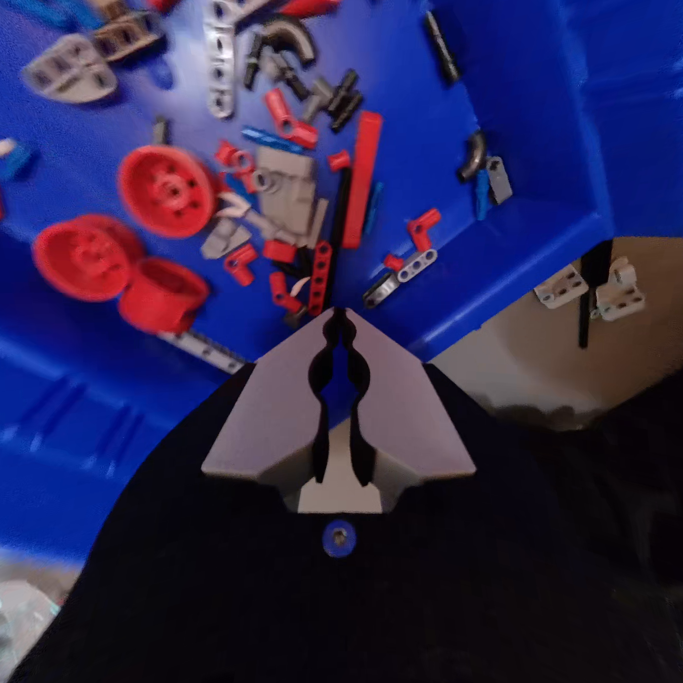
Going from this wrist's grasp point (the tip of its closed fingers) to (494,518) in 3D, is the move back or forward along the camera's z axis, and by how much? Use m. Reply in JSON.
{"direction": "back", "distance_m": 0.096}

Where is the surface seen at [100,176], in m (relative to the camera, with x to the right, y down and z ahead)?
(-0.099, -0.067, 0.117)

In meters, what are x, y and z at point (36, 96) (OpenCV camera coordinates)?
(-0.109, -0.087, 0.102)

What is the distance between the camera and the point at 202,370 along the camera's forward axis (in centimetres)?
16.1

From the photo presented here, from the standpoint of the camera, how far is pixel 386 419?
7.7 cm

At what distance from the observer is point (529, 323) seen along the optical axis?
0.664 feet

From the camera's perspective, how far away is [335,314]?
5.06 inches

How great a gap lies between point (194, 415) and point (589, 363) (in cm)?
29.3

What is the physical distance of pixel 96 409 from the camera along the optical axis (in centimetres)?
11.1

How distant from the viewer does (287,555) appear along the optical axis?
0.048 metres

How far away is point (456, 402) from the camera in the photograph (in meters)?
0.082

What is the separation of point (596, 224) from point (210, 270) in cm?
17.0

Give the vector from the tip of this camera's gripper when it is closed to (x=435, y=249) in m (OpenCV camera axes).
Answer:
(0.052, -0.036, 0.006)

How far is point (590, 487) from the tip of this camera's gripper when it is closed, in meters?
0.212

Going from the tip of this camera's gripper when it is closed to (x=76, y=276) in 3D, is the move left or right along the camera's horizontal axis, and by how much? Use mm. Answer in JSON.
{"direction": "left", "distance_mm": 112}

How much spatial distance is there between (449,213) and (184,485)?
0.159 m

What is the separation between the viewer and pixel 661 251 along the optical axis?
0.187 metres

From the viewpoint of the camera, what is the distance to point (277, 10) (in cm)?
10.0

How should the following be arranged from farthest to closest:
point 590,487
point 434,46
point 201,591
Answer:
point 590,487 > point 434,46 > point 201,591

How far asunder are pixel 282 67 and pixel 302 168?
33 mm

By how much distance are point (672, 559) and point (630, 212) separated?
0.211 metres

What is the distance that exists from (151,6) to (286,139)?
54 millimetres

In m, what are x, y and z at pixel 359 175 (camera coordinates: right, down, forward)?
(0.008, -0.073, 0.126)

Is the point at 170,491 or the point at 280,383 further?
the point at 280,383

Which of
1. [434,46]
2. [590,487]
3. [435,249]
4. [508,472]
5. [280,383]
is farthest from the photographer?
[590,487]

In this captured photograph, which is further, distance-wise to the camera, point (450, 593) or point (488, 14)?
point (488, 14)

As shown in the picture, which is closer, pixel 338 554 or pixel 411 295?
pixel 338 554
